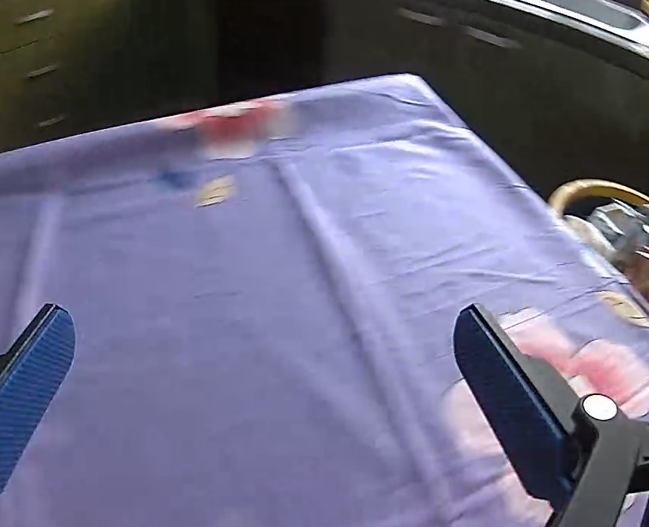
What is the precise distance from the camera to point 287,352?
0.306 m

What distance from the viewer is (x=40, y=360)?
90 mm

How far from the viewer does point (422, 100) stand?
1.800ft

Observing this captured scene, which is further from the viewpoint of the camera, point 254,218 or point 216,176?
point 216,176

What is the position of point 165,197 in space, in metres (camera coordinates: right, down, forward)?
(-0.149, -0.060, 0.414)

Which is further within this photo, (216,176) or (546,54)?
(546,54)

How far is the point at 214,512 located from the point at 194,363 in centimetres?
10.4

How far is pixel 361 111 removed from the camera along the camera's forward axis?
527 millimetres

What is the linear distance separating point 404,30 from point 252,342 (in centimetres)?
91.3

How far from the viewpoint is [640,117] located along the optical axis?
0.670 m

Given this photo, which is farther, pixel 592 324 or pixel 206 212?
pixel 206 212

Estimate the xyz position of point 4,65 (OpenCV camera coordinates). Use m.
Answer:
(-1.171, -0.691, 1.288)

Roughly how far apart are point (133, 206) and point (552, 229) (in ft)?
1.294

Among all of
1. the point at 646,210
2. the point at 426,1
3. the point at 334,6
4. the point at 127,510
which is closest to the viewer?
the point at 127,510

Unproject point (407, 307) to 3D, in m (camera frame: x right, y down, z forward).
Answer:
(0.061, 0.034, 0.338)

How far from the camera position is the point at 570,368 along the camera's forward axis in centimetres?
29.8

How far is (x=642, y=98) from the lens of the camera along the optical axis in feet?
2.128

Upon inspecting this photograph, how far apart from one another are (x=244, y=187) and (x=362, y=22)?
822mm

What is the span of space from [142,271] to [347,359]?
0.173m

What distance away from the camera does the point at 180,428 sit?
26.0 cm

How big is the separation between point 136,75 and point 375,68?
1.132 meters

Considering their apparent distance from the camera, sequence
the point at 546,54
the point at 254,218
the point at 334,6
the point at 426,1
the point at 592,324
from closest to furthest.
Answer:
the point at 592,324 → the point at 254,218 → the point at 546,54 → the point at 426,1 → the point at 334,6

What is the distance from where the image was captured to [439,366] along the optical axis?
30.2cm
